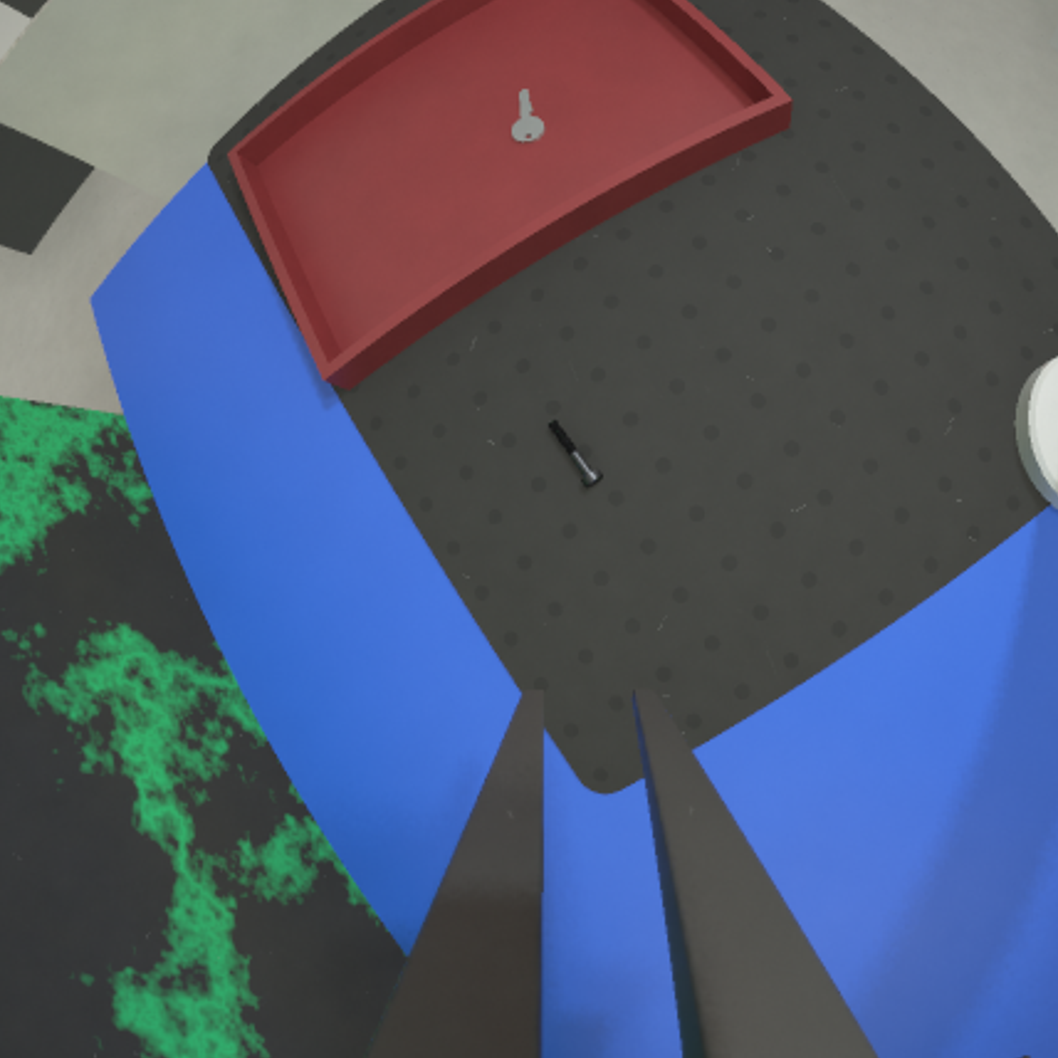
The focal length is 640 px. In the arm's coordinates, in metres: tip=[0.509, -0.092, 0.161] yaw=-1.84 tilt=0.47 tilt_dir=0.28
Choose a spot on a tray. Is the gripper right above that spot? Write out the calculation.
Tray: at (456, 169)
Spot straight below the gripper: (658, 611)
Offset right in the picture ≈ -0.120 m
Offset up in the picture ≈ 0.276 m
Picture right, in the arm's axes = (cos(yaw), sin(yaw)) = (cos(-1.84), sin(-1.84)) = (-0.266, -0.964)
Picture up, in the arm's axes = (-sin(yaw), cos(yaw)) = (0.964, -0.266)
Move = offset right × picture right + offset up × picture up = -0.120 × (-0.266, -0.964) + 0.276 × (0.964, -0.266) = (0.298, 0.042) m
New position = tip + move = (0.509, -0.092) + (0.298, 0.042) = (0.807, -0.050) m
Length of the move = √(0.298² + 0.042²) = 0.301 m
Lined up (within 0.02 m)? 0.301 ≥ 0.02, so no
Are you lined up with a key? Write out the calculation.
Key: at (527, 122)
Spot straight below the gripper: (658, 611)
Offset right in the picture ≈ -0.072 m
Offset up in the picture ≈ 0.302 m
Picture right, in the arm's axes = (cos(yaw), sin(yaw)) = (cos(-1.84), sin(-1.84)) = (-0.266, -0.964)
Picture up, in the arm's axes = (-sin(yaw), cos(yaw)) = (0.964, -0.266)
Move = offset right × picture right + offset up × picture up = -0.072 × (-0.266, -0.964) + 0.302 × (0.964, -0.266) = (0.310, -0.011) m
New position = tip + move = (0.509, -0.092) + (0.310, -0.011) = (0.819, -0.103) m
Length of the move = √(0.310² + (-0.011)²) = 0.310 m
Lined up (within 0.02 m)? 0.310 ≥ 0.02, so no
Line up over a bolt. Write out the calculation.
Bolt: at (577, 456)
Spot straight below the gripper: (658, 611)
Offset right in the picture ≈ -0.042 m
Offset up in the picture ≈ 0.082 m
Picture right, in the arm's axes = (cos(yaw), sin(yaw)) = (cos(-1.84), sin(-1.84)) = (-0.266, -0.964)
Picture up, in the arm's axes = (-sin(yaw), cos(yaw)) = (0.964, -0.266)
Move = offset right × picture right + offset up × picture up = -0.042 × (-0.266, -0.964) + 0.082 × (0.964, -0.266) = (0.090, 0.019) m
New position = tip + move = (0.509, -0.092) + (0.090, 0.019) = (0.599, -0.073) m
Length of the move = √(0.090² + 0.019²) = 0.092 m
Already lined up (within 0.02 m)? 0.092 ≥ 0.02, so no
